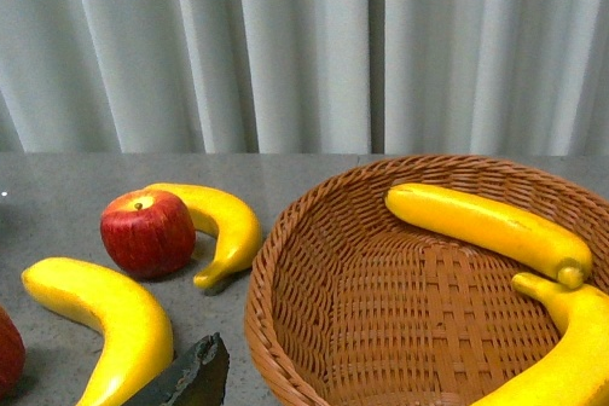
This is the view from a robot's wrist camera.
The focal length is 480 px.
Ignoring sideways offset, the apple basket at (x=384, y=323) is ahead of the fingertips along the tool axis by 18.3 cm.
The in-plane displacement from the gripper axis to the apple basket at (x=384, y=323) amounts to 0.3 cm to the right and 14.7 cm down.
